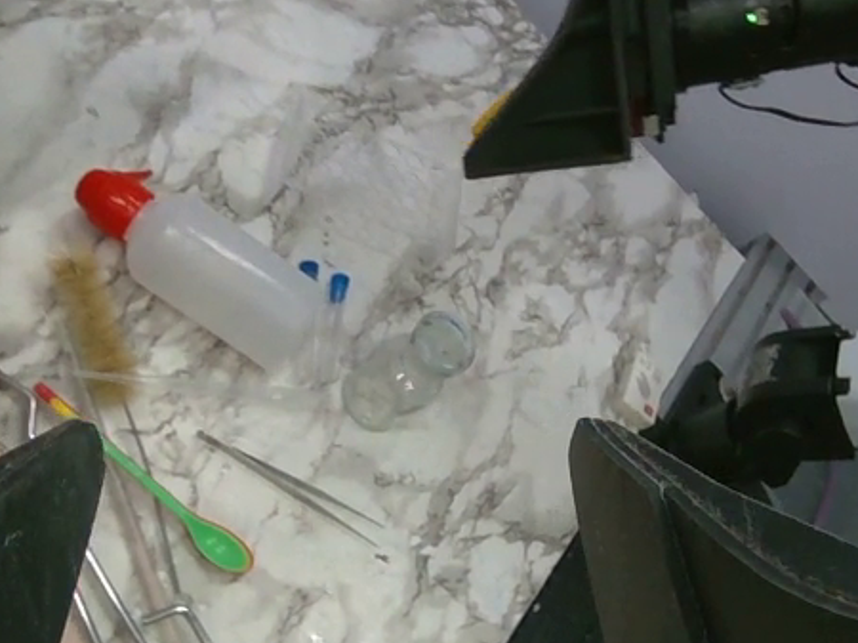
The fingertips would come level with the red nozzle after a forward move of 272 millimetres.
The fingertips would come level with the bottle seen at (195, 258) after a forward move of 245 millimetres.
To center on the bottle seen at (195, 258), the arm must translate left.
Aligning the TCP with the red nozzle requires a shift to the left.
